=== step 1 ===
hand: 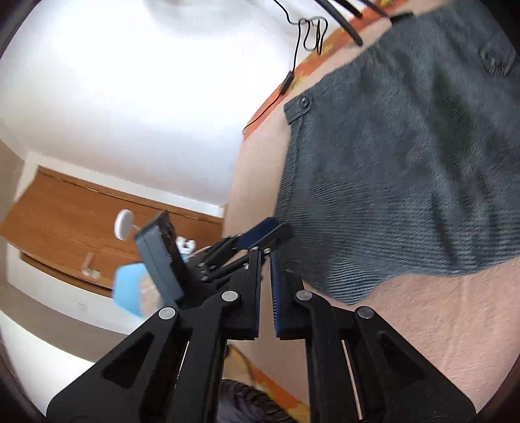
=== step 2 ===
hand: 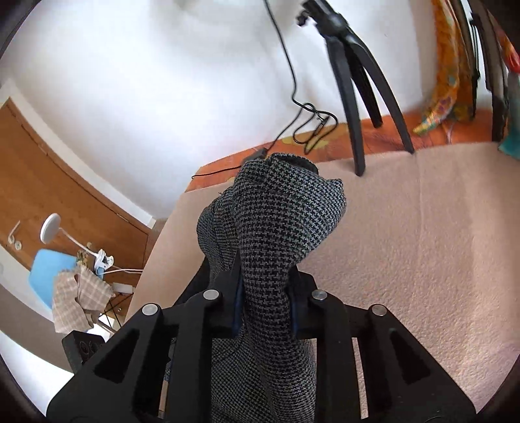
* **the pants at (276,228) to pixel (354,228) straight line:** 13.6 centimetres
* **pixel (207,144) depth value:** 48.4 centimetres
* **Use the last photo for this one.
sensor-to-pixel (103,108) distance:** 47.0 centimetres
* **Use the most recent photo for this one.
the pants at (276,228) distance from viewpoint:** 9.0 centimetres
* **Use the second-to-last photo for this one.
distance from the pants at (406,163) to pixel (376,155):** 3.2 centimetres
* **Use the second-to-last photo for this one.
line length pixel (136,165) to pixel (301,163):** 124.1 centimetres
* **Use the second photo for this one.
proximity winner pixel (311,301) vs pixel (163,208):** pixel (311,301)
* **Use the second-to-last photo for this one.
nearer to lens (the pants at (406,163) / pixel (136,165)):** the pants at (406,163)
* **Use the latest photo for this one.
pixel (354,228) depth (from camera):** 19.1 centimetres
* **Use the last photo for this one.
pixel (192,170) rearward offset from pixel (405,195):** 45.7 centimetres
